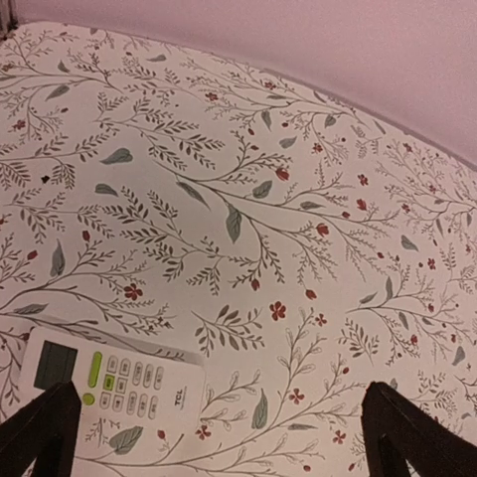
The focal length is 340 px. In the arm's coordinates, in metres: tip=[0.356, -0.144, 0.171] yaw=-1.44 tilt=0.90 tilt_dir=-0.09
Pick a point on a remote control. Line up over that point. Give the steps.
Remote control: pixel (126, 387)
Going straight down, the gripper lands at: (161, 391)
Error right in the image ~ -0.025 m
Error up in the image ~ 0.002 m
Image right, in the arm's axes = (cos(yaw), sin(yaw)) = (cos(-1.44), sin(-1.44)) = (0.130, -0.991)
Image up, in the arm's axes = (-sin(yaw), cos(yaw)) = (0.991, 0.130)
Move = error right * image right + error up * image up = -0.025 * (0.130, -0.991) + 0.002 * (0.991, 0.130) = (-0.001, 0.025) m
Goal = tip + move = (0.356, -0.144) + (-0.001, 0.025) = (0.355, -0.119) m
Distance to move = sqrt((-0.001)**2 + 0.025**2) = 0.025 m
Lined up to begin with (within 0.02 m)? 0.025 >= 0.02, so no
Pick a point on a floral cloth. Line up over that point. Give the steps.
Floral cloth: pixel (115, 186)
Going straight down, the gripper lands at: (161, 391)
Error right in the image ~ -0.052 m
Error up in the image ~ 0.176 m
Image right, in the arm's axes = (cos(yaw), sin(yaw)) = (cos(-1.44), sin(-1.44)) = (0.130, -0.991)
Image up, in the arm's axes = (-sin(yaw), cos(yaw)) = (0.991, 0.130)
Move = error right * image right + error up * image up = -0.052 * (0.130, -0.991) + 0.176 * (0.991, 0.130) = (0.168, 0.074) m
Goal = tip + move = (0.356, -0.144) + (0.168, 0.074) = (0.524, -0.070) m
Distance to move = sqrt(0.168**2 + 0.074**2) = 0.184 m
Lined up to begin with (within 0.02 m)? 0.184 >= 0.02, so no
